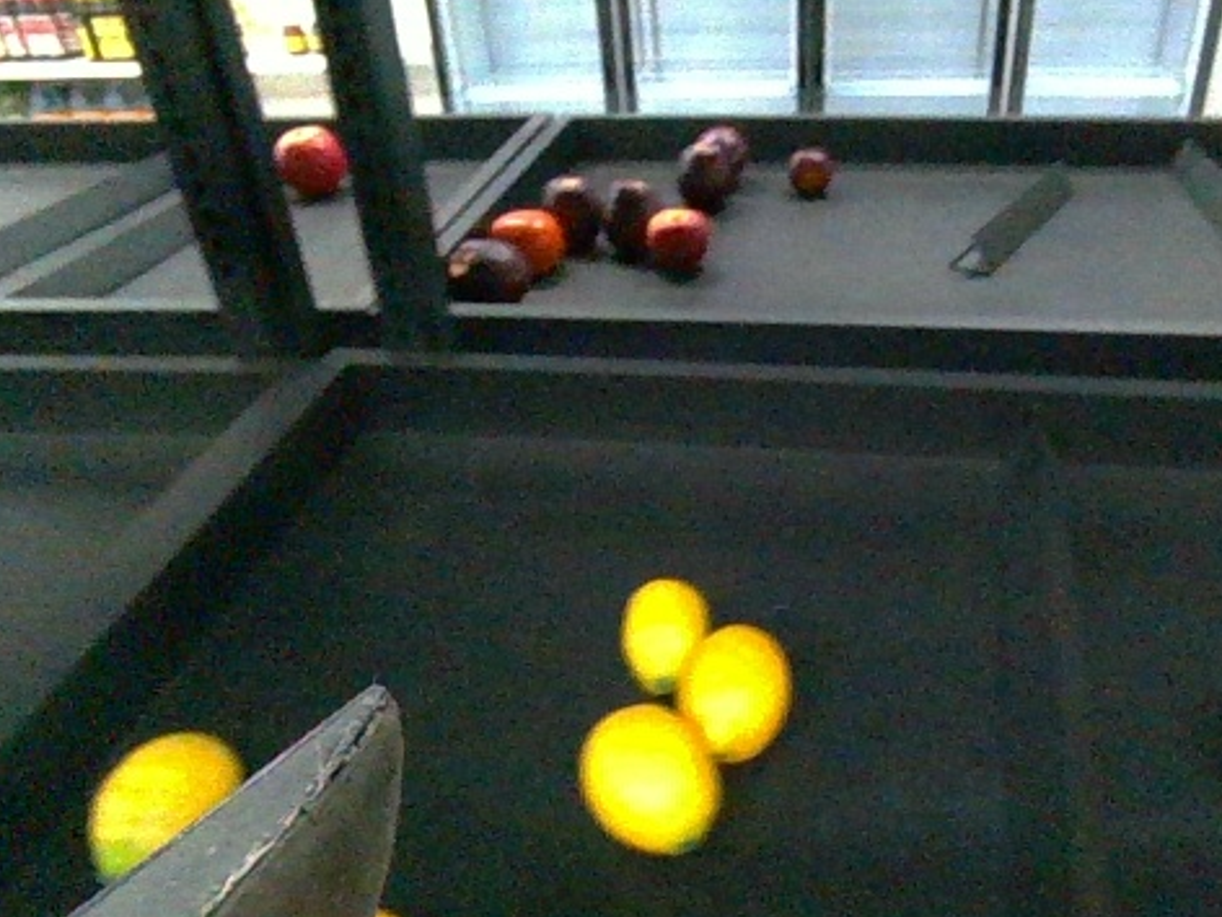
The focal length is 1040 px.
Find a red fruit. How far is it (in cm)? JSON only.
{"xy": [677, 231], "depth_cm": 121.2}
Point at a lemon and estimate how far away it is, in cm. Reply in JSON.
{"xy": [177, 775], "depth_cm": 54.7}
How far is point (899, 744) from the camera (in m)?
0.63
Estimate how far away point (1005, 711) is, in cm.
63.5
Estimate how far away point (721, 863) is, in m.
0.56
